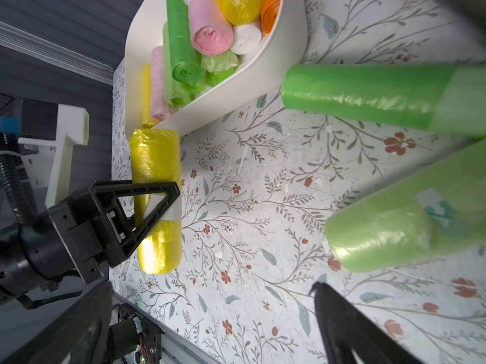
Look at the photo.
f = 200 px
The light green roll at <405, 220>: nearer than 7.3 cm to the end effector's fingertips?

No.

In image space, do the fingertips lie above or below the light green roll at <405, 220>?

Below.

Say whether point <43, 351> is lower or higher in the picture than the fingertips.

Lower.

